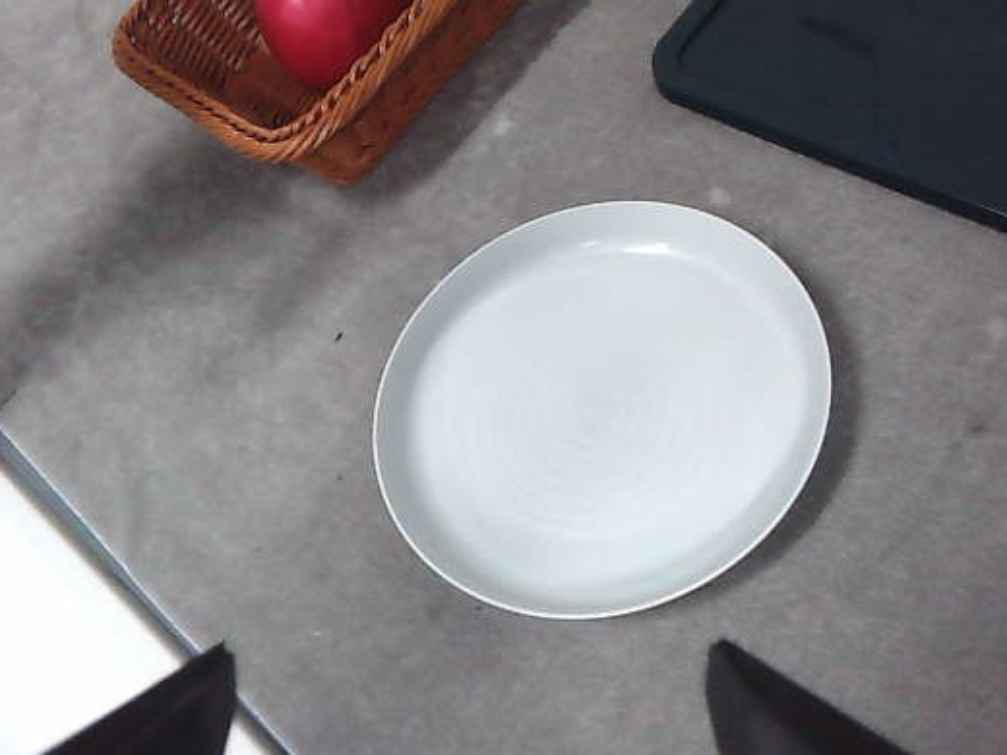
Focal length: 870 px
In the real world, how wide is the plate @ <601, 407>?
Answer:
The plate @ <601, 407>: about 18.5 cm.
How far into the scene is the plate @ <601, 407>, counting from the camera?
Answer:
Estimated at 36.3 cm.
